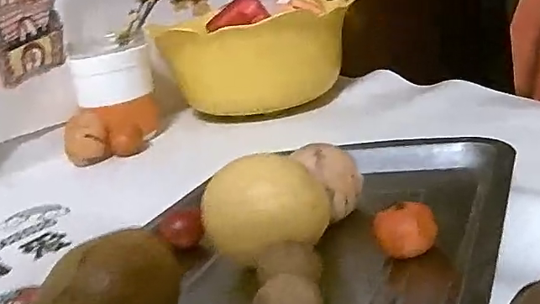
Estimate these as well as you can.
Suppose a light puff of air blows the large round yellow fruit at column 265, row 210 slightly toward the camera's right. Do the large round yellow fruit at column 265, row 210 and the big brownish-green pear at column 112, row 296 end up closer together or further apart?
further apart
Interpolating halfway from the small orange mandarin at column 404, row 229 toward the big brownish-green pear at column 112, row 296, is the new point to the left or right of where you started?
left
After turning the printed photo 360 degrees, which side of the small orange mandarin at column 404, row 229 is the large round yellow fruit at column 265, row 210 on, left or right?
left
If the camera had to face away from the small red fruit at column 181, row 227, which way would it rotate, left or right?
right
